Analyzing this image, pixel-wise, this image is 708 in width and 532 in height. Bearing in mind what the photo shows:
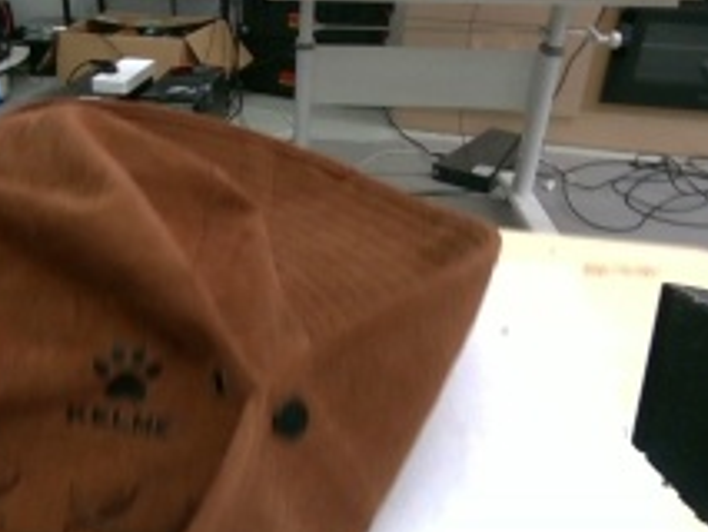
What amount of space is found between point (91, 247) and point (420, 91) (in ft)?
5.92

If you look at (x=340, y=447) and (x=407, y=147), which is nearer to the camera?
(x=340, y=447)

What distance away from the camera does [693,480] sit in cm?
9.6

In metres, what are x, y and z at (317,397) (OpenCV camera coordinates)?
(-0.011, 0.038, 0.208)

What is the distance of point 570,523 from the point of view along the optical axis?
250 mm

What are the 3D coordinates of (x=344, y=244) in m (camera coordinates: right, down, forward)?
(-0.006, -0.011, 0.362)

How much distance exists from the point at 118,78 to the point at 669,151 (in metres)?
1.88

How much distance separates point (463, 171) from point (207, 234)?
6.887 feet

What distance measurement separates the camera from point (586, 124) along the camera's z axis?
2656 mm

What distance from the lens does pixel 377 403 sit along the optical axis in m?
0.22

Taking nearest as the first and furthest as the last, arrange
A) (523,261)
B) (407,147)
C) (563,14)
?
(523,261), (563,14), (407,147)

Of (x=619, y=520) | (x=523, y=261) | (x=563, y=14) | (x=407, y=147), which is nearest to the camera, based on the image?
(x=619, y=520)

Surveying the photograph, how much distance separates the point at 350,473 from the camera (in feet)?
0.69

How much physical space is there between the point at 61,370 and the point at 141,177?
3.38 inches

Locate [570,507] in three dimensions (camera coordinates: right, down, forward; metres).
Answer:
(0.072, 0.082, 0.257)

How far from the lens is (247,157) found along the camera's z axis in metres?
0.39

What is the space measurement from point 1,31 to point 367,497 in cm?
330.5

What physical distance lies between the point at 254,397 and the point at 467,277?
0.277ft

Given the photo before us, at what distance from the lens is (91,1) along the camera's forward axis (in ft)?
10.46

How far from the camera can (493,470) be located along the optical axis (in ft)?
0.88

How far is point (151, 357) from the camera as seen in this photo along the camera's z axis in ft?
0.69

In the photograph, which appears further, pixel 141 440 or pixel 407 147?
pixel 407 147

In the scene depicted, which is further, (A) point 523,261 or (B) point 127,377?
(A) point 523,261
